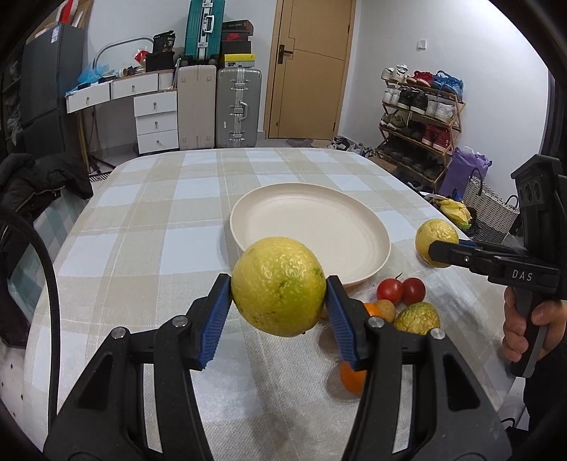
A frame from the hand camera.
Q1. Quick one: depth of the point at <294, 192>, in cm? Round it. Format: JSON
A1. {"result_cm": 34}

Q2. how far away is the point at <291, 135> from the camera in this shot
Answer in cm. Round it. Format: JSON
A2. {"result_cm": 241}

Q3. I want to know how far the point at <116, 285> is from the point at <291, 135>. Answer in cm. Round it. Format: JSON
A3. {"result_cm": 250}

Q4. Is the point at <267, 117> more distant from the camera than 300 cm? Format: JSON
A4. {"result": false}

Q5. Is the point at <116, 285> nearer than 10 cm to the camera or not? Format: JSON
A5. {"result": false}

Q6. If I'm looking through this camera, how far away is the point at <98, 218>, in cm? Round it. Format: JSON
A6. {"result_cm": 26}

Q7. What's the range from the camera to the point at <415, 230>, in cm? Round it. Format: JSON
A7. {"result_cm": 31}

